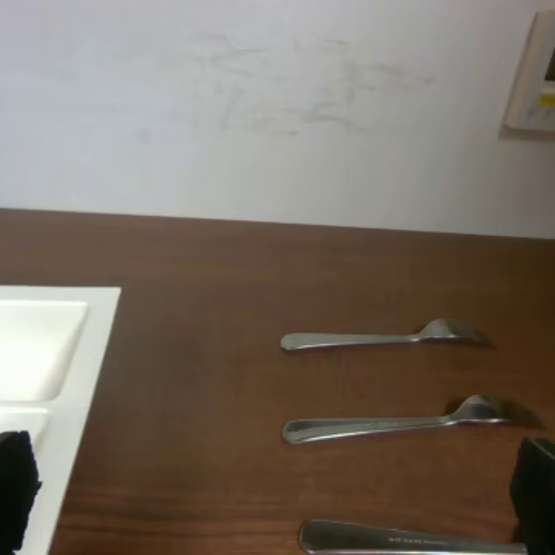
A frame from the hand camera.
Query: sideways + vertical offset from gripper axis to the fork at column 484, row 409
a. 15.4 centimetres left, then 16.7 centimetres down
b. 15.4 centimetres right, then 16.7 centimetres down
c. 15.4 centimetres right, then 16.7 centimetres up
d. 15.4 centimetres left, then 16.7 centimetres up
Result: b
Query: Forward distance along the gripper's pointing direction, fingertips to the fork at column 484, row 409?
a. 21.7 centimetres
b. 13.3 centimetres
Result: a
